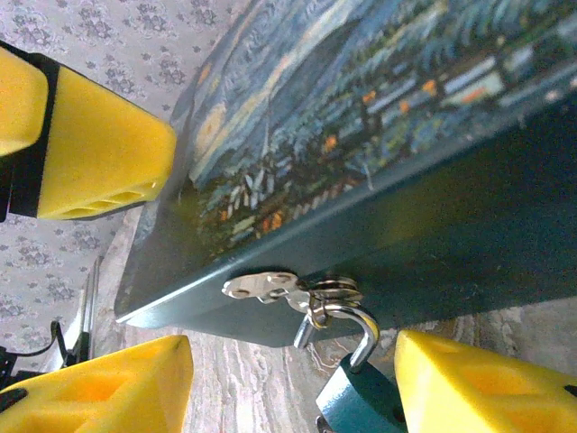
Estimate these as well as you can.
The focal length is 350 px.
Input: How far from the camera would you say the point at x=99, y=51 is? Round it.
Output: ~56 cm.
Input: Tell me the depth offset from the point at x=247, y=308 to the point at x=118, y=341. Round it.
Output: ~26 cm.
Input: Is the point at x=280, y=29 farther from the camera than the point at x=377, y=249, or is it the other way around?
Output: The point at x=280, y=29.
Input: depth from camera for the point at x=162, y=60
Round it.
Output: ~60 cm.
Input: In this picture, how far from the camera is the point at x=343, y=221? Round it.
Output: ~6 cm.
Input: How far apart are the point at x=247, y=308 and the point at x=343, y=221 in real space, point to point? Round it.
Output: ~6 cm.
